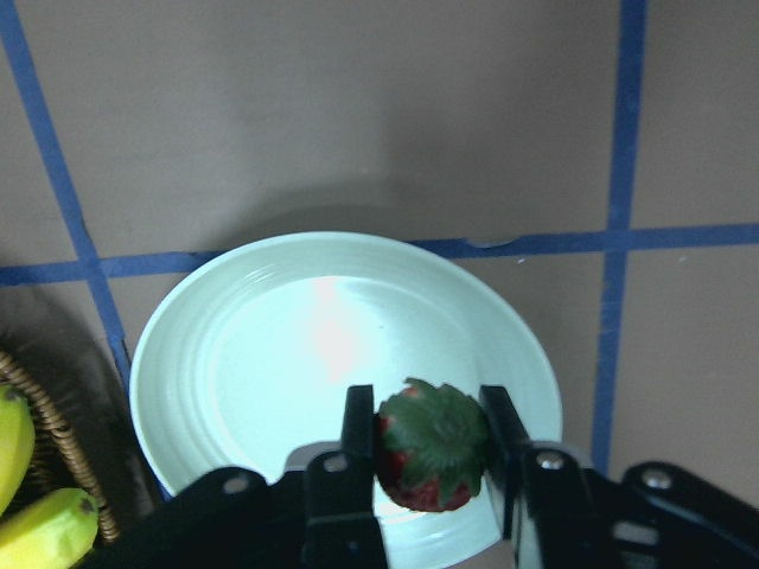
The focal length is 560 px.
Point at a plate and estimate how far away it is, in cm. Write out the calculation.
Pixel: (252, 352)
Opposite edges: (130, 381), (523, 322)
Size in pixels = √((523 - 130)² + (381 - 322)²) = 397 px
Physical size ≈ 17.2 cm
Depth = focal length · physical size / size in pixels = 560 · 17.2 / 397 = 24.3 cm
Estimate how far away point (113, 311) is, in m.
0.26
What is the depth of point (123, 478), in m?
0.31
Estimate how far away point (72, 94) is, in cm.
22.3
